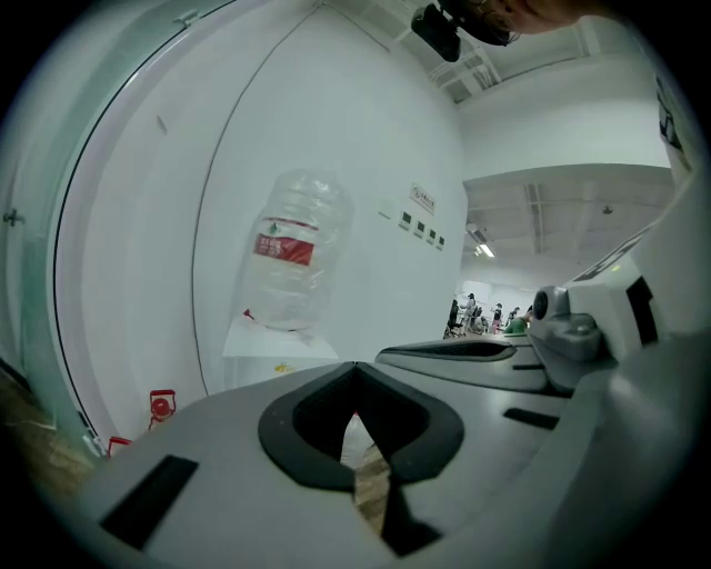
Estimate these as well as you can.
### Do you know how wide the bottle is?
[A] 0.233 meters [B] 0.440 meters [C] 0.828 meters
A

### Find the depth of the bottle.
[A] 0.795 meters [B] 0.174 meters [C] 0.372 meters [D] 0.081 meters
C

